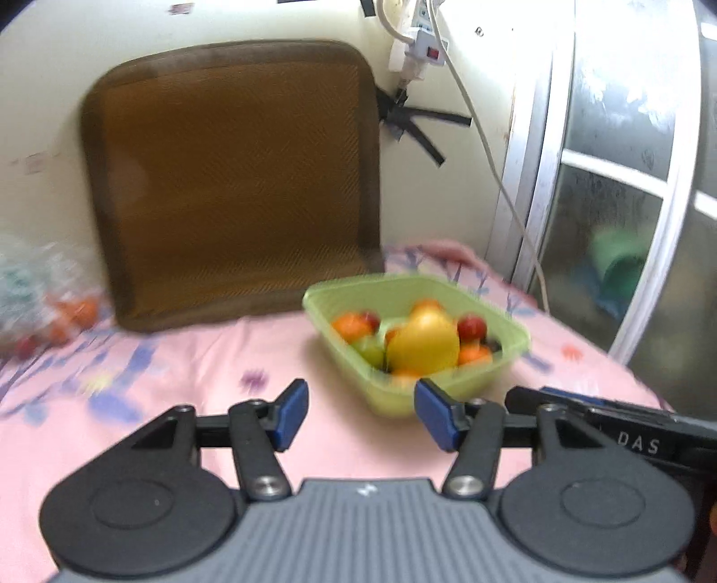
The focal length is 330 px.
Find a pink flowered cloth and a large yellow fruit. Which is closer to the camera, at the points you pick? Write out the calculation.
Pink flowered cloth: at (201, 359), depth ≈ 28.8 cm
Large yellow fruit: at (424, 343), depth ≈ 25.6 cm
Compare the depths: 25.6 < 28.8
Closer to the camera: large yellow fruit
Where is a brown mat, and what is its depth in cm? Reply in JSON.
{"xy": [233, 179], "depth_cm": 36.4}
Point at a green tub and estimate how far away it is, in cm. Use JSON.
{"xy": [510, 329], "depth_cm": 30.6}
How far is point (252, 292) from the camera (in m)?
0.406
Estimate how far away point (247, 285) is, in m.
0.414
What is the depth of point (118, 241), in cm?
33.3
